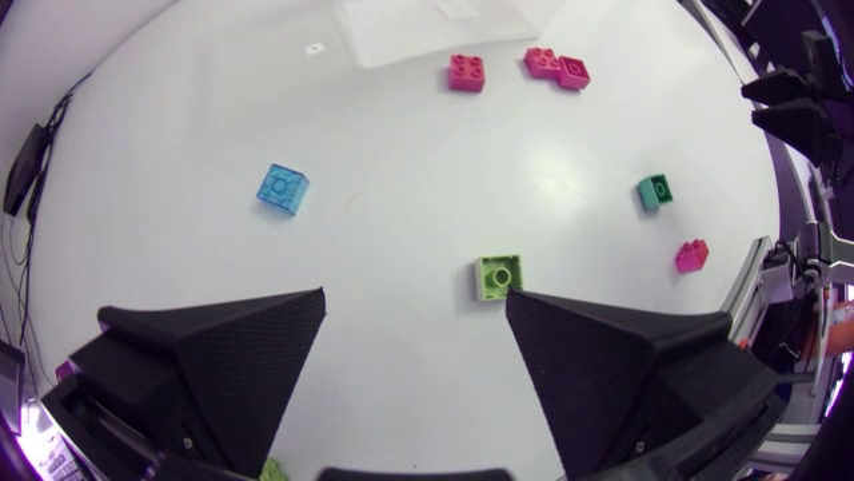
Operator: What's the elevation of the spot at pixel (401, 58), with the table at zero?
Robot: Its height is 0.0 cm.
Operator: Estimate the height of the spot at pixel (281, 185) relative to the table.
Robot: It's 1.9 cm up.
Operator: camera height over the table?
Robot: The camera is at 23.0 cm.
